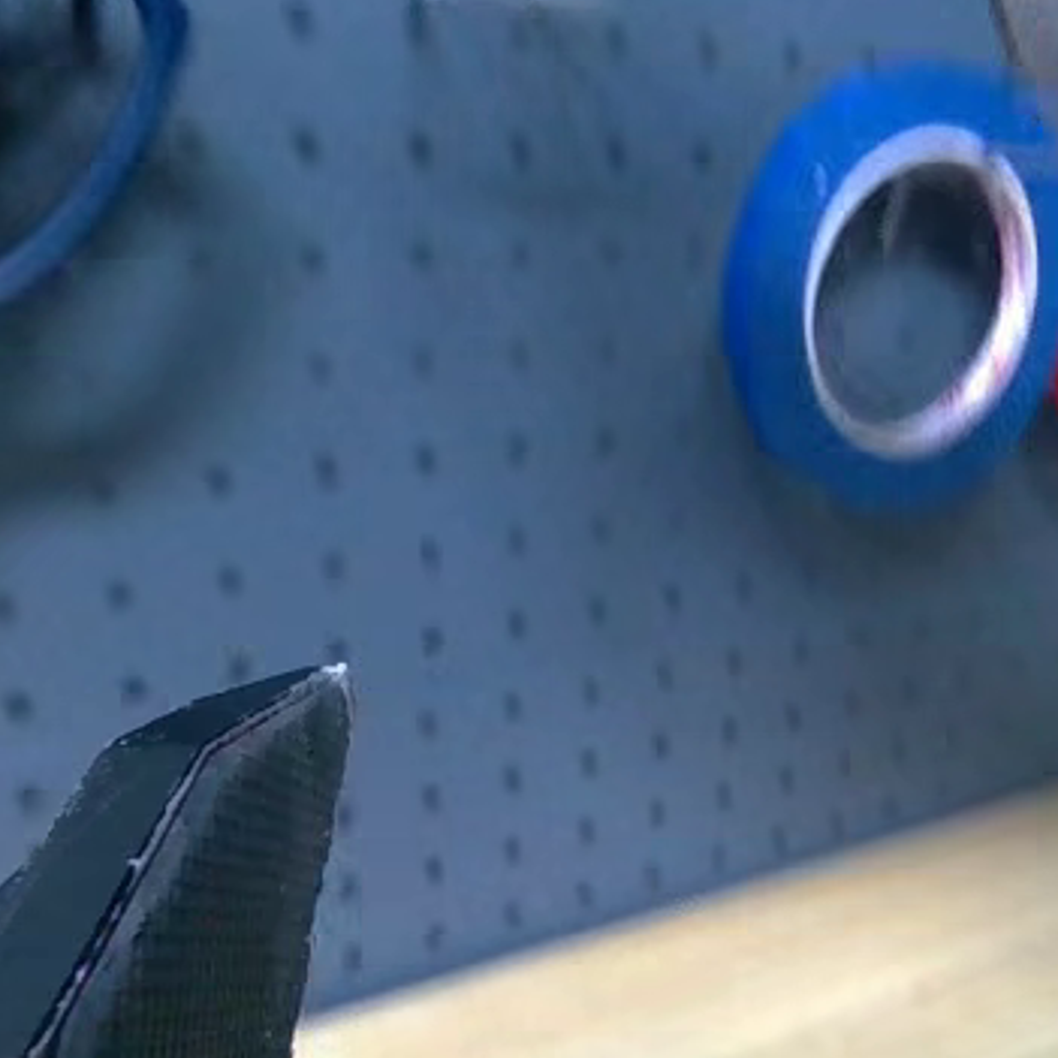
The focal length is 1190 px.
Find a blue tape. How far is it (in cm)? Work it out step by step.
Location: (842, 131)
Edge pixels: (899, 67), (899, 507)
Span in the image = 507 - 67 = 440 px
True span ≈ 11.9 cm
Distance from the camera = focal length × true span / span in the image = 1190 × 11.9 / 440 = 32.2 cm
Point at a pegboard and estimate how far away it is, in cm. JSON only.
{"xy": [372, 399], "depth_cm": 28.5}
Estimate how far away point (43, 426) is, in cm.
25.5
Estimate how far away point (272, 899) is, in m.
0.09
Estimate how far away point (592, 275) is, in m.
0.30
